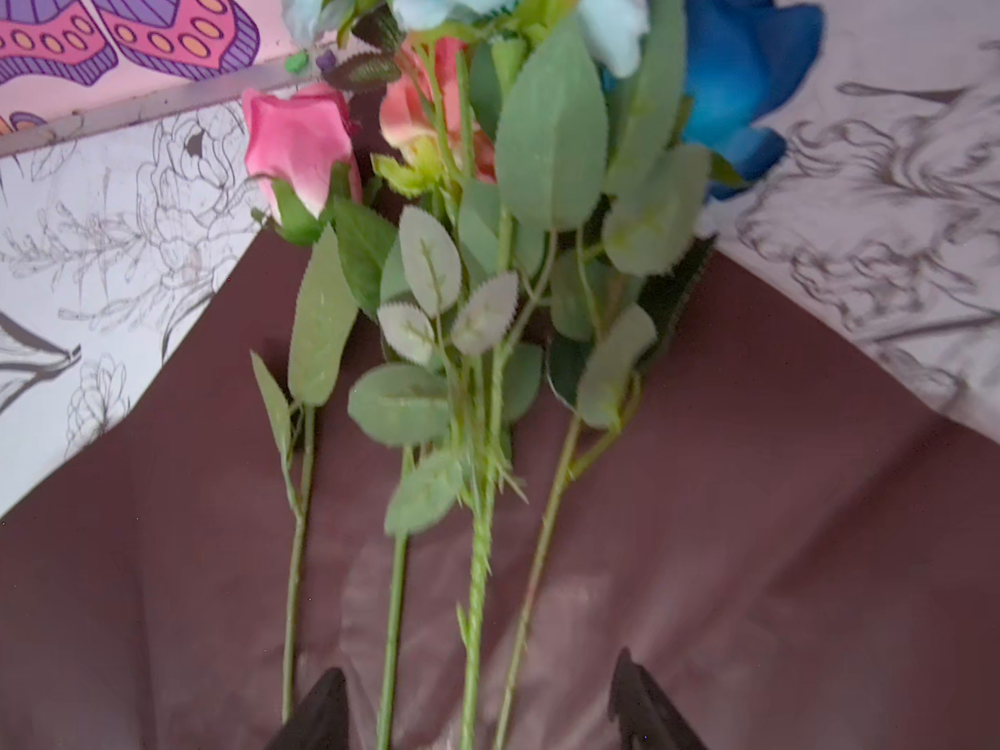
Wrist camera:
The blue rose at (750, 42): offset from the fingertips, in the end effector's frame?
Right by 8.0 cm, up by 11.5 cm, forward by 10.9 cm
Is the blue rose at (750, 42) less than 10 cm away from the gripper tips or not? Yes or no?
No
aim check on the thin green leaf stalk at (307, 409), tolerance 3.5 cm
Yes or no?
No
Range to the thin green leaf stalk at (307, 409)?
23.3 cm
